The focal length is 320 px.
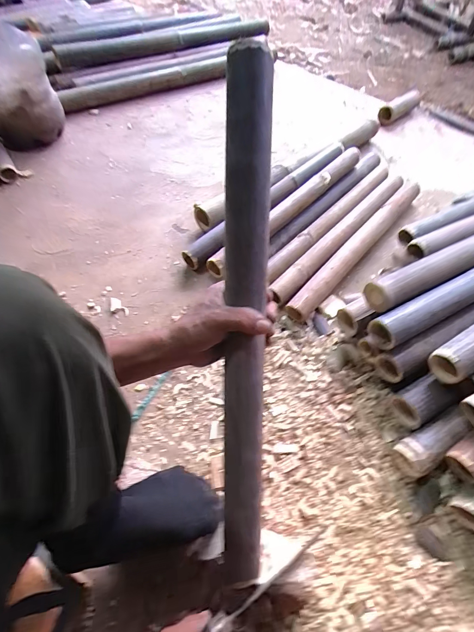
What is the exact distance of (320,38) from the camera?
7.040ft

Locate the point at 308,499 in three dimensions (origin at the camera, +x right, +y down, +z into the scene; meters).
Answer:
(0.125, 0.321, 0.555)

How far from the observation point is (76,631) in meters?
0.451

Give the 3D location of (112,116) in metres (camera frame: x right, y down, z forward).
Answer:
(-0.462, -0.739, 1.180)

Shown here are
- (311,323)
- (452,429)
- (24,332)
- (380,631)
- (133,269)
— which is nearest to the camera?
(24,332)

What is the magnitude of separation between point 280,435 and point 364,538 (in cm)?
20.6

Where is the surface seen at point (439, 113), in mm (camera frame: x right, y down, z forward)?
(1144, -1144, 1793)

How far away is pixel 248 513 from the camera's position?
0.403 m

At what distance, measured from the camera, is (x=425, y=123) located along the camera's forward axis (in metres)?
1.356

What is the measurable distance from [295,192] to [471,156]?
860mm

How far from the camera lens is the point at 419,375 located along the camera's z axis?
626mm

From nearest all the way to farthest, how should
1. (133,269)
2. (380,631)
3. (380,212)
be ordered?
(380,631), (133,269), (380,212)

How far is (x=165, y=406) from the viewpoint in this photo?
63.8cm

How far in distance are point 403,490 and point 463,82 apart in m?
2.435

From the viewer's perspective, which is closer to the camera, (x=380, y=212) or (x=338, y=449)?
(x=338, y=449)

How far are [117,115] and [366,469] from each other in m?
1.372

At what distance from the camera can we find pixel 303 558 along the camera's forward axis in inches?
18.22

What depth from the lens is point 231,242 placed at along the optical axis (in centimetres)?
36.9

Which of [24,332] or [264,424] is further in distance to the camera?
[264,424]

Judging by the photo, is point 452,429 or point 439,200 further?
point 439,200

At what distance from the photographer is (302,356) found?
70.3 cm

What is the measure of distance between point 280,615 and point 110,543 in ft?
0.882

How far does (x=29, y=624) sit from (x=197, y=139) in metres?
1.308
